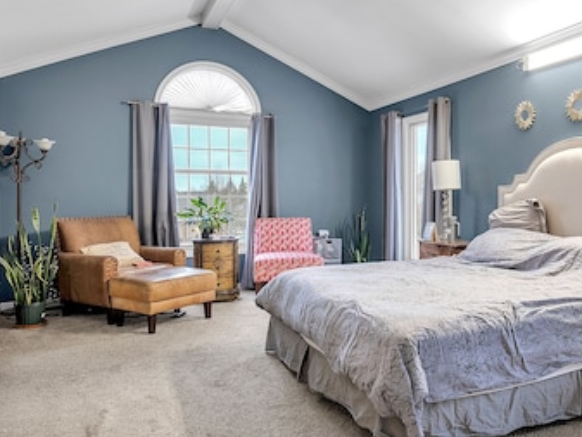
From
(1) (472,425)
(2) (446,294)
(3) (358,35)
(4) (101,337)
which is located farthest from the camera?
(3) (358,35)

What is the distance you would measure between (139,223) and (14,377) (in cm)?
279

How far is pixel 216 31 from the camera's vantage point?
21.8ft

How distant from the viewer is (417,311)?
2.38 metres

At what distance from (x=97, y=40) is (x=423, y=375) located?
5322mm

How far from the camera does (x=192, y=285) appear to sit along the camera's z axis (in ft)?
16.2

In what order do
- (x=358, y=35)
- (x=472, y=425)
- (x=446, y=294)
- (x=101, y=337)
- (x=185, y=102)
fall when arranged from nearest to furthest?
1. (x=472, y=425)
2. (x=446, y=294)
3. (x=101, y=337)
4. (x=358, y=35)
5. (x=185, y=102)

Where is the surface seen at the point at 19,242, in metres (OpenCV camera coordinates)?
(-2.58, 0.23, 5.92)

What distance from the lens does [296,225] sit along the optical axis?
668 cm

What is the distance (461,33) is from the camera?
179 inches

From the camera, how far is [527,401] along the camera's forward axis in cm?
237

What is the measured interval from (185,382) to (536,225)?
2.68 metres

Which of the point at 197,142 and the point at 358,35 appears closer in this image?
the point at 358,35

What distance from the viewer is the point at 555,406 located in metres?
2.42

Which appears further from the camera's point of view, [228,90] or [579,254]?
[228,90]

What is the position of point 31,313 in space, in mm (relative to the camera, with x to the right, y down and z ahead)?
(-2098, 791, 5039)

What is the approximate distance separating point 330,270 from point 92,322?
255 cm

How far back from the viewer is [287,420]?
2.76m

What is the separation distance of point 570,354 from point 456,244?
2.47 meters

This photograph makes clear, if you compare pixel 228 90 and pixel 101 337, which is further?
pixel 228 90

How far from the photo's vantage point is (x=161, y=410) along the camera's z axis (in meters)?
3.01

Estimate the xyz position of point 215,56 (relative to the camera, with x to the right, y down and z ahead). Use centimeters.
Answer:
(-84, -191, 665)

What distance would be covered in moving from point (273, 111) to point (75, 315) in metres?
3.13
